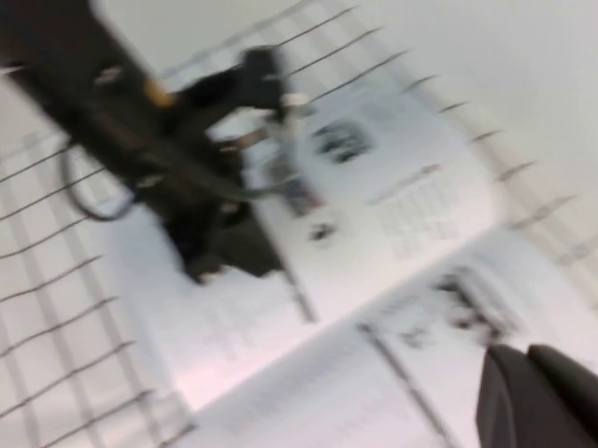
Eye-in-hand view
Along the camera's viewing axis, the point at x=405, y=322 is 442 mm out.
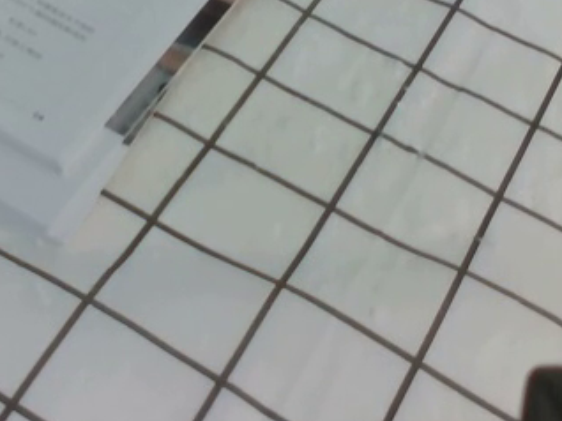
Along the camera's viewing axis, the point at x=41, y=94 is 371 mm out.
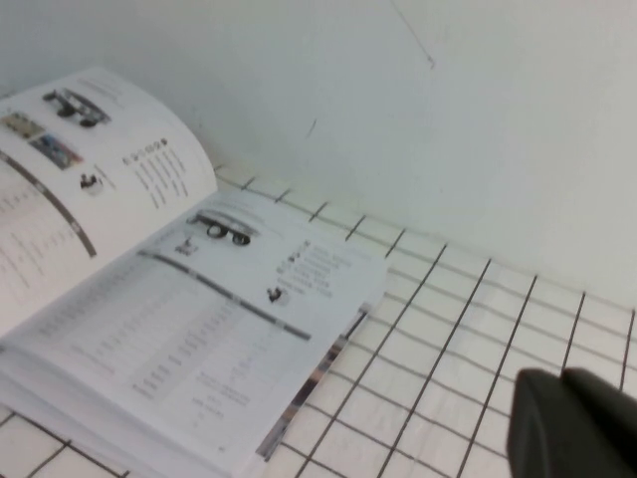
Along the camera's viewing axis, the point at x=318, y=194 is 702 mm out.
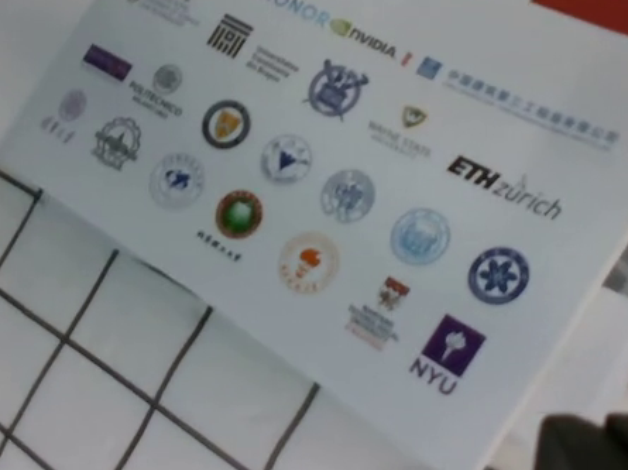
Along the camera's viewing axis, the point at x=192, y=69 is 331 mm out.
